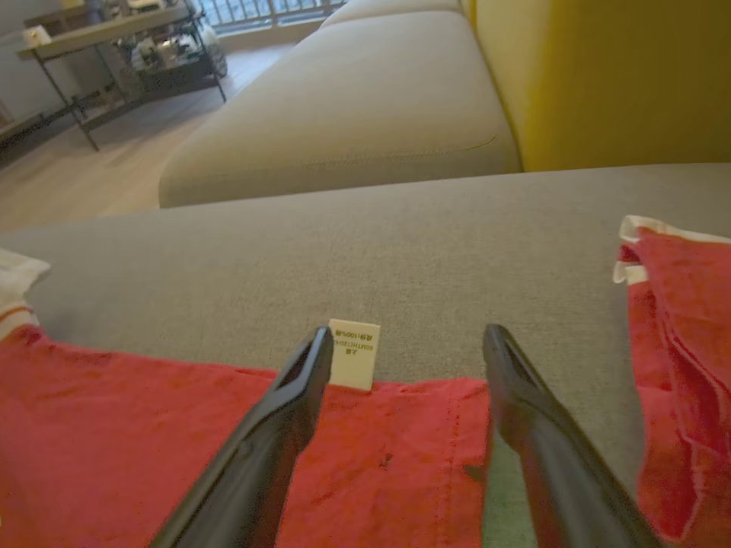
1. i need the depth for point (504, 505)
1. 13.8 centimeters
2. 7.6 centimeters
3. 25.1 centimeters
1. 13.8 centimeters
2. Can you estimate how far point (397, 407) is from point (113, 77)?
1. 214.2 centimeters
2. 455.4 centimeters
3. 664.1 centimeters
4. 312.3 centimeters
4. 312.3 centimeters
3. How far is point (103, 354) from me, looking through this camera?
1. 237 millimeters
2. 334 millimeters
1. 237 millimeters
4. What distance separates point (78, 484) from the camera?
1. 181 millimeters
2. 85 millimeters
1. 181 millimeters
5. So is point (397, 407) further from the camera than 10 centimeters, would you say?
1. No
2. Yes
2. Yes
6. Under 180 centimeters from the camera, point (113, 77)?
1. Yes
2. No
2. No
